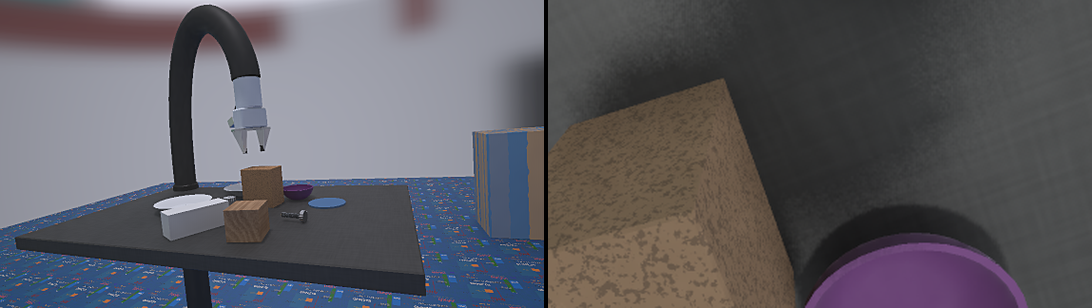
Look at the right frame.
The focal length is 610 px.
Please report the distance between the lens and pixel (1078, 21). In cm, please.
21.3
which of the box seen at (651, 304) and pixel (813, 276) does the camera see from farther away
pixel (813, 276)
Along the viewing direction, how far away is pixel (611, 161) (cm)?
16.7
